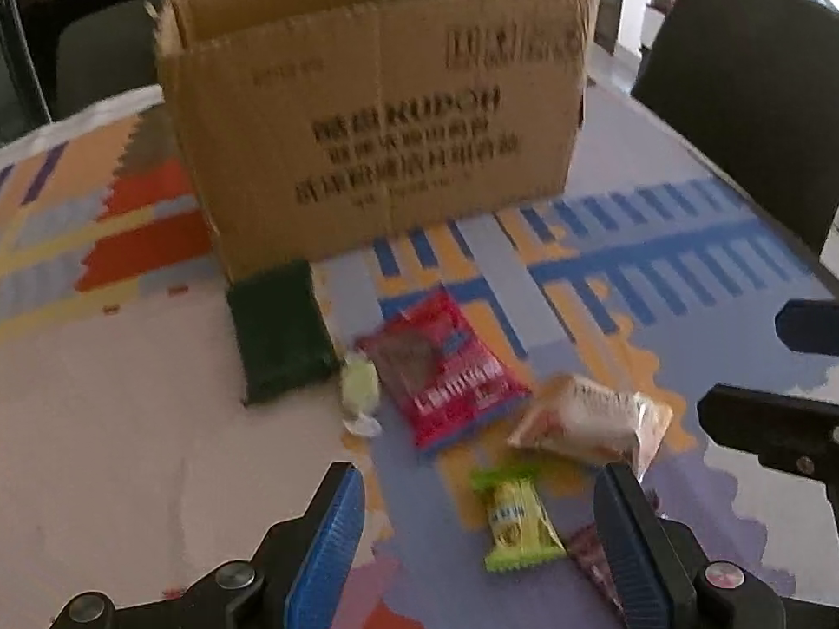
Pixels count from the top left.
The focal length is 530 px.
When carrying the cardboard box seen at (x=347, y=102) past obstacles, does the arm need more clearance than with the red snack pouch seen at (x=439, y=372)? yes
Would the red snack pouch take up less room on the table than the cardboard box seen at (x=347, y=102)? yes
